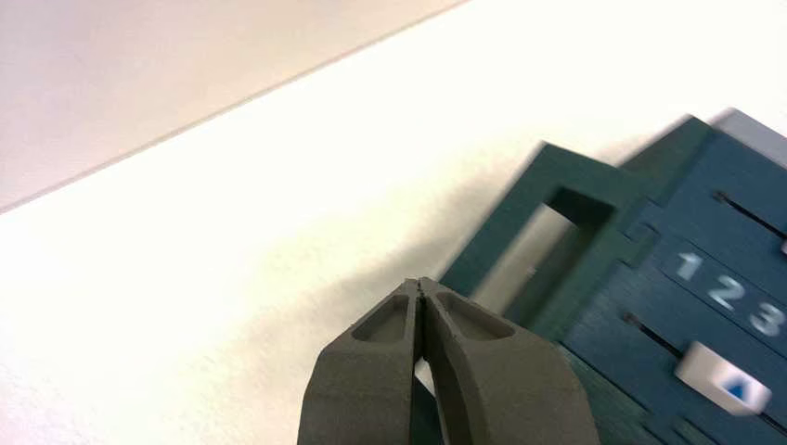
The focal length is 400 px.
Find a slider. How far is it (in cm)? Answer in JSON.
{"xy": [723, 378], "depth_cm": 13.3}
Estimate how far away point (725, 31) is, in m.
0.250
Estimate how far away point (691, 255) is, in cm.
15.0
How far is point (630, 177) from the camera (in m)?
0.161
